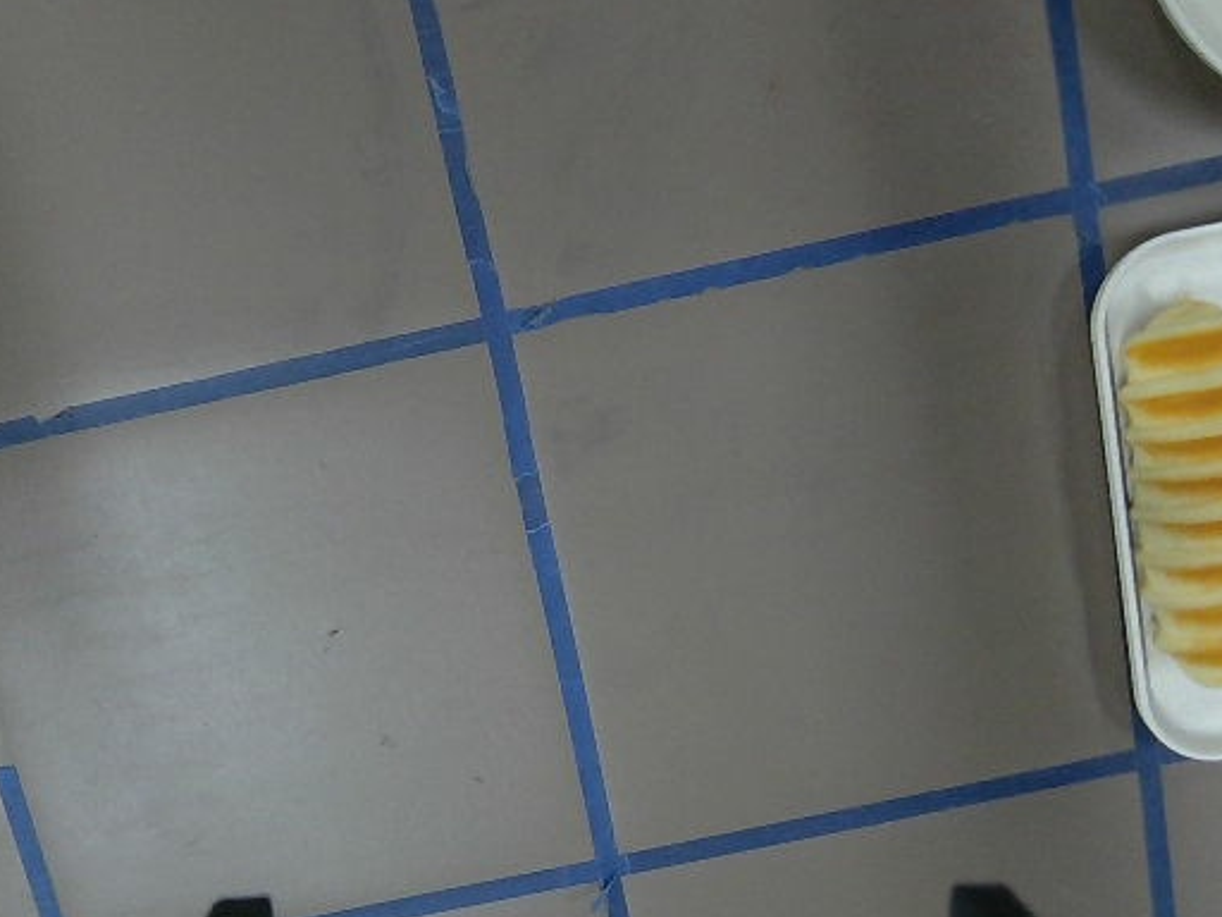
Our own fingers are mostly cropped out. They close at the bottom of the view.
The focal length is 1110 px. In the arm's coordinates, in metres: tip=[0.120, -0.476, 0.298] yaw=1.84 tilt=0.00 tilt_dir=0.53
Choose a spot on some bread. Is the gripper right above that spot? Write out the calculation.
Bread: pixel (1204, 361)
Going straight down, the gripper lands at: (552, 569)
Error right in the picture ≈ 0.243 m
Error up in the picture ≈ 0.081 m
Picture right, in the arm's axes = (cos(yaw), sin(yaw)) = (cos(1.84), sin(1.84)) = (-0.266, 0.964)
Picture up, in the arm's axes = (-sin(yaw), cos(yaw)) = (-0.964, -0.266)
Move = error right × picture right + error up × picture up = 0.243 × (-0.266, 0.964) + 0.081 × (-0.964, -0.266) = (-0.143, 0.213) m
Goal = tip + move = (0.120, -0.476) + (-0.143, 0.213) = (-0.023, -0.263) m
Distance to move = √((-0.143)² + 0.213²) = 0.257 m
Lined up (within 0.02 m)? 0.257 ≥ 0.02, so no
